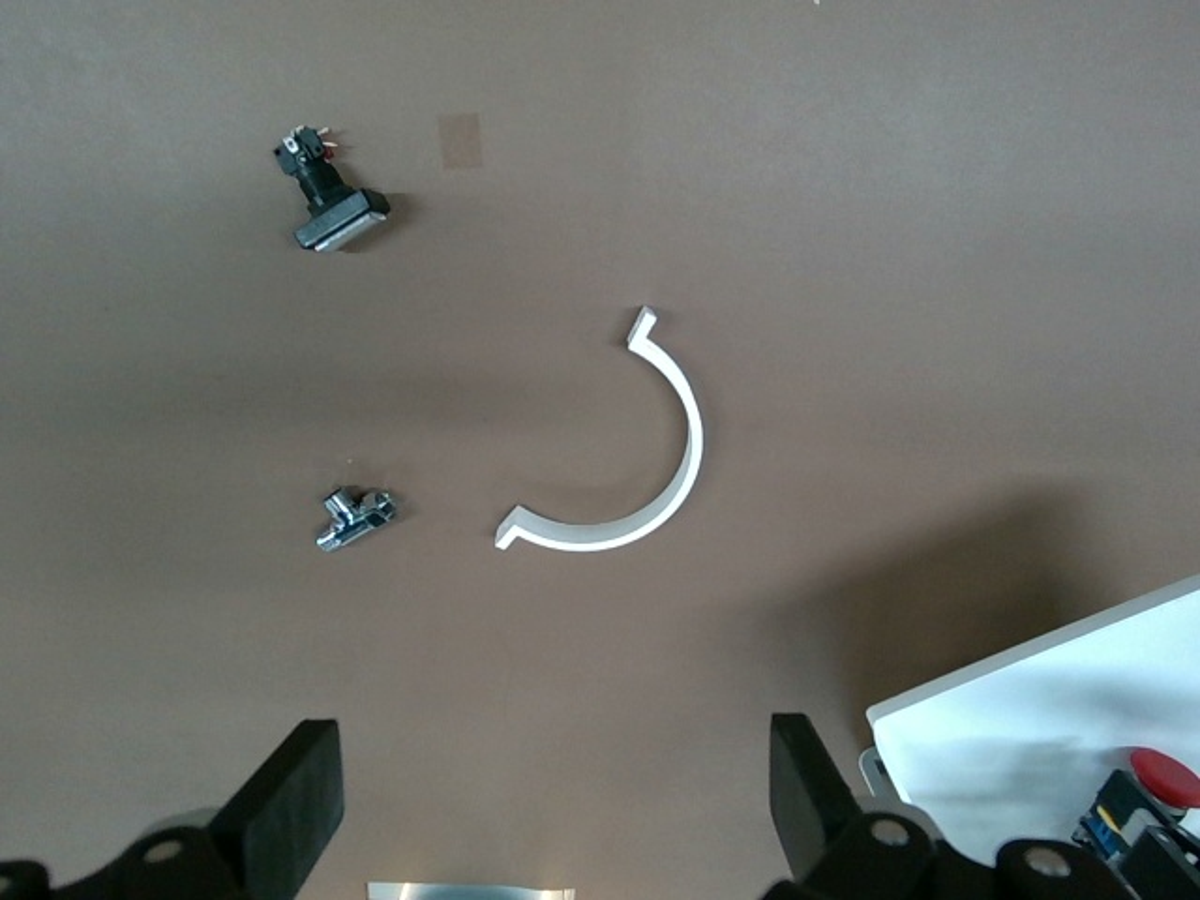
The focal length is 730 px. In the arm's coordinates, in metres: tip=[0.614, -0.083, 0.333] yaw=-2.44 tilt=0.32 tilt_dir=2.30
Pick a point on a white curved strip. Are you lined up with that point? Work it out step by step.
White curved strip: pixel (522, 524)
Spot straight below the gripper: (582, 346)
Error right in the image ≈ -0.046 m
Error up in the image ≈ -0.122 m
Image right, in the arm's axes = (cos(yaw), sin(yaw)) = (cos(-2.44), sin(-2.44)) = (-0.764, -0.645)
Image up, in the arm's axes = (-sin(yaw), cos(yaw)) = (0.645, -0.764)
Move = error right × image right + error up × image up = -0.046 × (-0.764, -0.645) + (-0.122) × (0.645, -0.764) = (-0.044, 0.123) m
Target = tip + move = (0.614, -0.083) + (-0.044, 0.123) = (0.570, 0.040) m
Distance to move = √((-0.044)² + 0.123²) = 0.131 m
Lined up (within 0.02 m)? 0.131 ≥ 0.02, so no
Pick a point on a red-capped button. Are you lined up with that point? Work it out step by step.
Red-capped button: pixel (1169, 779)
Spot straight below the gripper: (582, 346)
Error right in the image ≈ 0.331 m
Error up in the image ≈ -0.216 m
Image right, in the arm's axes = (cos(yaw), sin(yaw)) = (cos(-2.44), sin(-2.44)) = (-0.764, -0.645)
Image up, in the arm's axes = (-sin(yaw), cos(yaw)) = (0.645, -0.764)
Move = error right × image right + error up × image up = 0.331 × (-0.764, -0.645) + (-0.216) × (0.645, -0.764) = (-0.392, -0.048) m
Target = tip + move = (0.614, -0.083) + (-0.392, -0.048) = (0.222, -0.131) m
Distance to move = √((-0.392)² + (-0.048)²) = 0.395 m
Lined up (within 0.02 m)? 0.395 ≥ 0.02, so no
